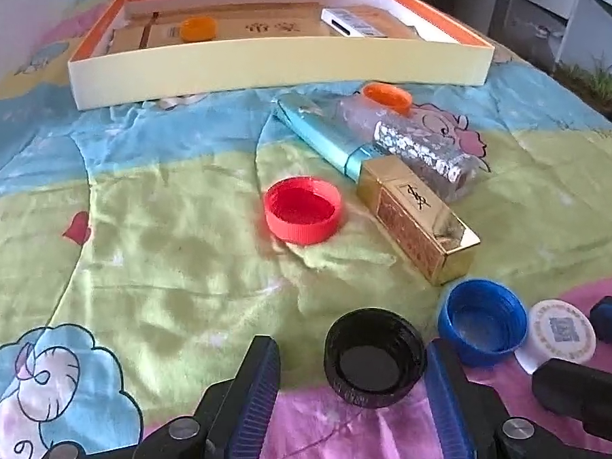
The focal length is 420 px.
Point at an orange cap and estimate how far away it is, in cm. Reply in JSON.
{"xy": [387, 91], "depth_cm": 25.0}
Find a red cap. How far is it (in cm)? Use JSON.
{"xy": [300, 205], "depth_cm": 17.4}
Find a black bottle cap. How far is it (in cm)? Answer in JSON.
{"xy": [376, 361], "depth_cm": 12.8}
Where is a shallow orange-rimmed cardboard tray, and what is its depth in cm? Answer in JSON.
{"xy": [440, 51], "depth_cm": 27.6}
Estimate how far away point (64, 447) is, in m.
0.06
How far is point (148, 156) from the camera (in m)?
0.19
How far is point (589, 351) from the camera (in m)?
0.13
